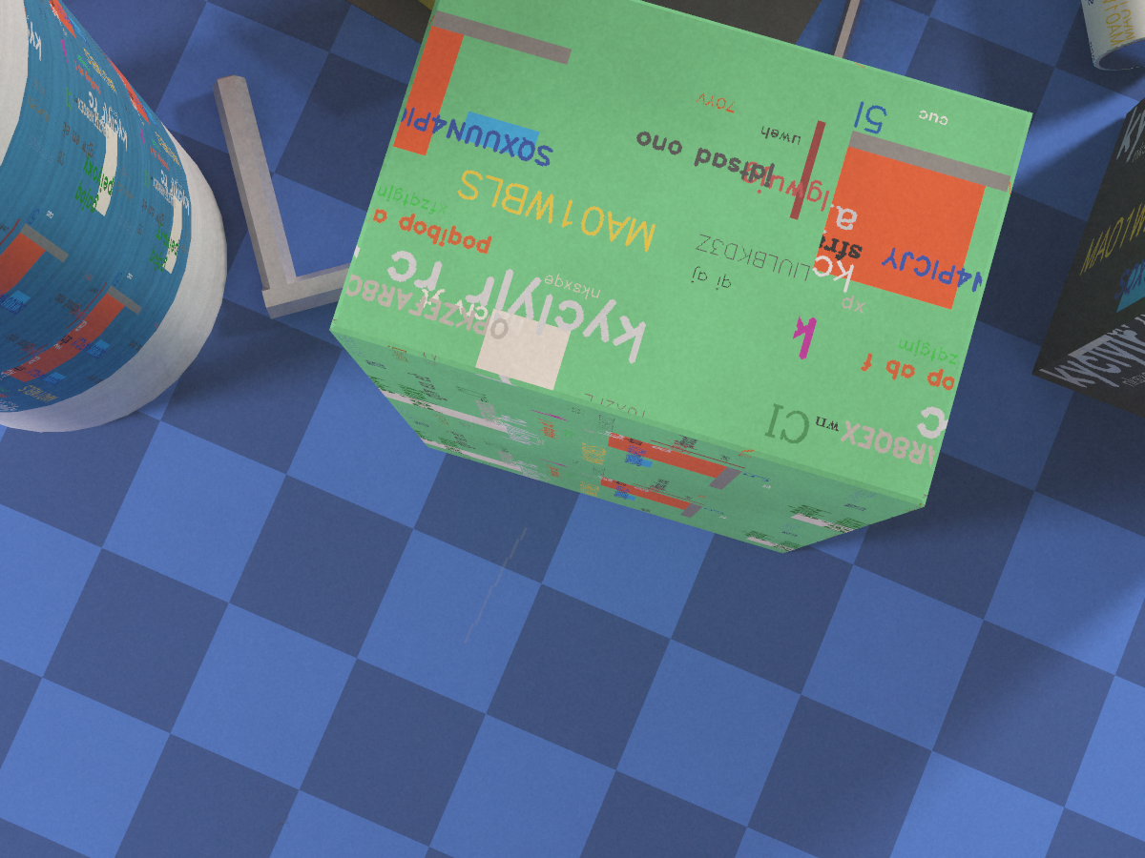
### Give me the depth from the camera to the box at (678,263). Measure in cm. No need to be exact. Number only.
25

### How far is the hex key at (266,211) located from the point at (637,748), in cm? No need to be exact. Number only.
17

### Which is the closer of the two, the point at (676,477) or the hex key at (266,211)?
point at (676,477)

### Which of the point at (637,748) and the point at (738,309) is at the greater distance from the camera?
point at (637,748)

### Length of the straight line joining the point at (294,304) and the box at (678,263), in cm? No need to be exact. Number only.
19

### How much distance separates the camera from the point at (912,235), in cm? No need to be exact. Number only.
25

